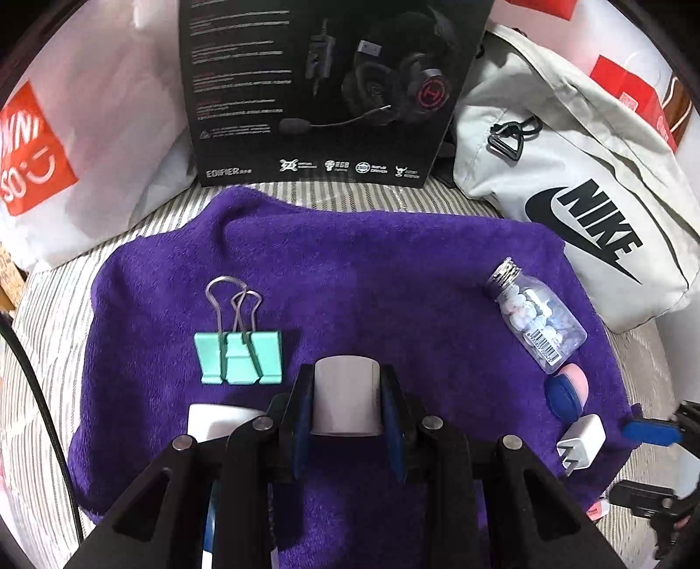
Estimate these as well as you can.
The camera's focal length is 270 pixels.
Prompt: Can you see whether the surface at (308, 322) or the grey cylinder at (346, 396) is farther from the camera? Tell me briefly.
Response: Looks like the surface at (308, 322).

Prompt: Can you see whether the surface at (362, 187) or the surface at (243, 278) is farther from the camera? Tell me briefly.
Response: Looks like the surface at (362, 187).

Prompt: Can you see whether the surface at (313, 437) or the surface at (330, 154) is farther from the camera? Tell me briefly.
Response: Looks like the surface at (330, 154).

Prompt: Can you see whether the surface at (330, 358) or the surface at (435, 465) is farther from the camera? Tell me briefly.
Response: Looks like the surface at (330, 358).

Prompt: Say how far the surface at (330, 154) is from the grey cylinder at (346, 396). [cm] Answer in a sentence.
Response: That's roughly 18.4 cm.

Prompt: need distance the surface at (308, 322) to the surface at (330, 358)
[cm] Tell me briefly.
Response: Around 4.3 cm, point to point.

